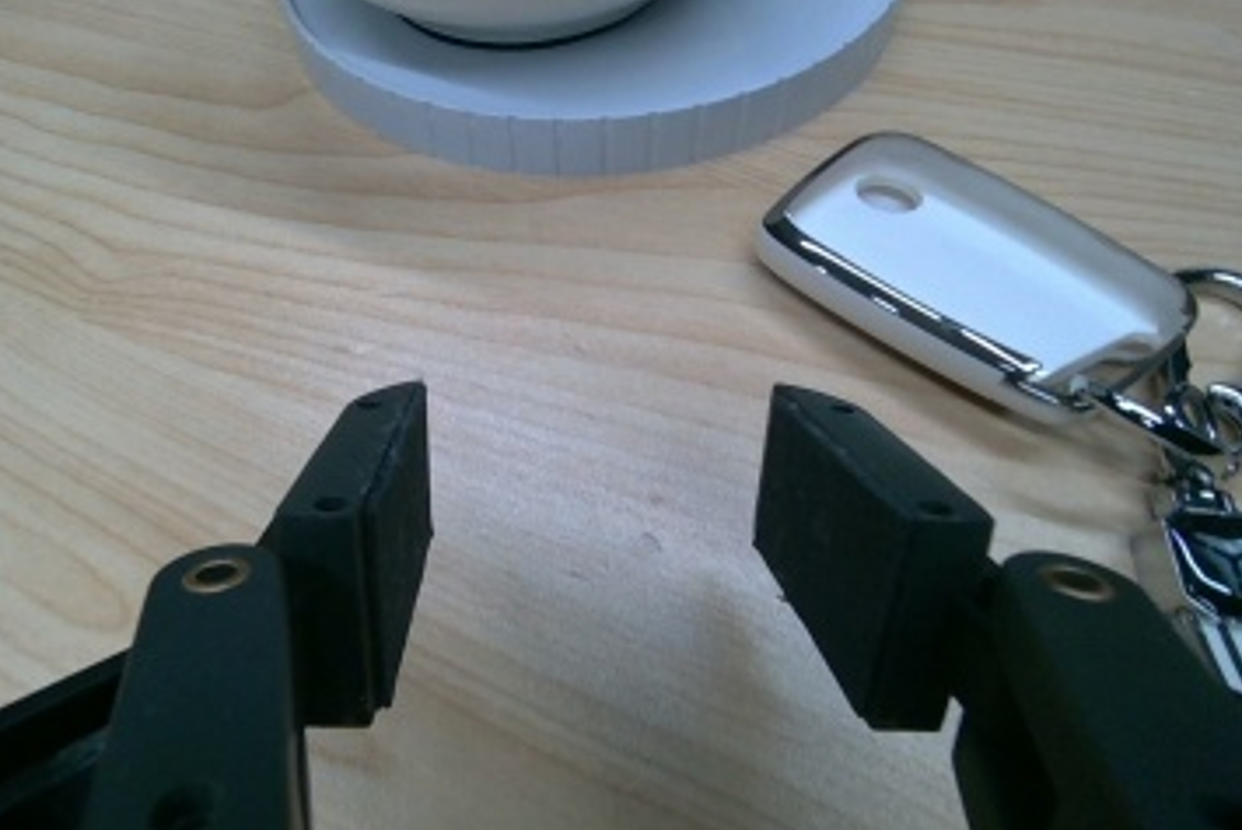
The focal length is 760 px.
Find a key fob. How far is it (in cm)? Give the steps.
Position in the image: (925, 250)
Opposite edges: (798, 184), (1151, 371)
Apparent span = sqrt((1151 - 798)^2 + (371 - 184)^2) = 399 px
Actual span: about 6.7 cm
Distance from the camera = focal length * actual span / apparent span = 760 * 6.7 / 399 = 12.8 cm
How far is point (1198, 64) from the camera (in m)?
0.181
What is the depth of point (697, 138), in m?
0.167
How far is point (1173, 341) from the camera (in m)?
0.126
